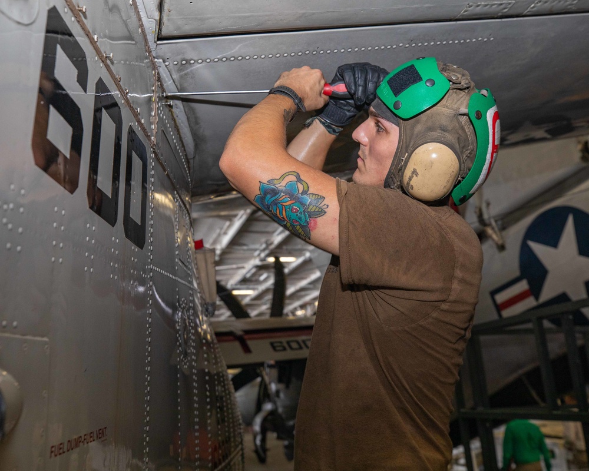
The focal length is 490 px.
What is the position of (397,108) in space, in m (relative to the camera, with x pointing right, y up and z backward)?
(0.34, 0.42, -1.62)

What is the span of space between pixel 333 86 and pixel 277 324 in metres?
6.16

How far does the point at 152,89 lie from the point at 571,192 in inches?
220

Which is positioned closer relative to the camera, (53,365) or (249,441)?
(53,365)

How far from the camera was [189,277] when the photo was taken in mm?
2656

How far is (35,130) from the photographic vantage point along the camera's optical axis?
93 cm

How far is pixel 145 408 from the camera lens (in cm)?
161

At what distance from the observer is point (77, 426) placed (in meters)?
1.09

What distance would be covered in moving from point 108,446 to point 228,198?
3.97 metres

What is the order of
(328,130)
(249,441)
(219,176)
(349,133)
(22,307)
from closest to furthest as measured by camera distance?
(22,307) → (328,130) → (349,133) → (219,176) → (249,441)

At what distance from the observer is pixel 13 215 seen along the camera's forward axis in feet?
2.87

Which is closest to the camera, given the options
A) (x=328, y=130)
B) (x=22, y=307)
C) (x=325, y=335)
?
(x=22, y=307)

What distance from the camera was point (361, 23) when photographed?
2.07 m

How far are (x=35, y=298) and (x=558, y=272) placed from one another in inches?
241

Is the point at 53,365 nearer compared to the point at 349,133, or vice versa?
the point at 53,365

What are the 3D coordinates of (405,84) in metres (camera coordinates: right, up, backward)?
(0.37, 0.50, -1.63)

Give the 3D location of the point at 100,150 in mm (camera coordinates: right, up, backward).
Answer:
(-500, 219, -1271)

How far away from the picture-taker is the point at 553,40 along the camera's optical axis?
2350mm

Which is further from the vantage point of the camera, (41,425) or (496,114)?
(496,114)

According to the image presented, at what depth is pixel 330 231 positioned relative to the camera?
4.37 ft

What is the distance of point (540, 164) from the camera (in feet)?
21.1

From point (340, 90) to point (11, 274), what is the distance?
4.70 ft

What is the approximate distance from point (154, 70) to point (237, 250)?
12801 millimetres
